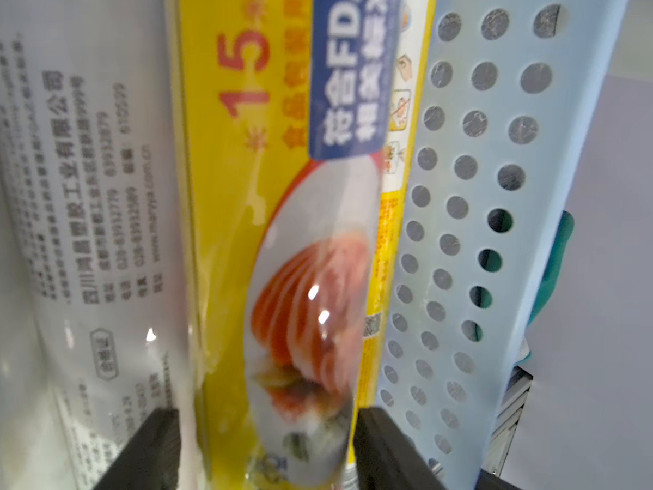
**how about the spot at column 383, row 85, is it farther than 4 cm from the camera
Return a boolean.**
True

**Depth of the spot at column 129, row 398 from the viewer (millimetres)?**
Along the camera's viewing axis, the spot at column 129, row 398 is 81 mm out.

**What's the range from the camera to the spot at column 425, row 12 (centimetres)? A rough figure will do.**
The estimated depth of the spot at column 425, row 12 from the camera is 12 cm.

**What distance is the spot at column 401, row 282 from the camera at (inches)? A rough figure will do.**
The distance between the lens and the spot at column 401, row 282 is 7 in.

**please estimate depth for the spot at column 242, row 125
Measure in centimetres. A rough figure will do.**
The estimated depth of the spot at column 242, row 125 from the camera is 5 cm.

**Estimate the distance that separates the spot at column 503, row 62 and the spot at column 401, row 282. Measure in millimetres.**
Straight-line distance, the spot at column 503, row 62 to the spot at column 401, row 282: 86 mm.

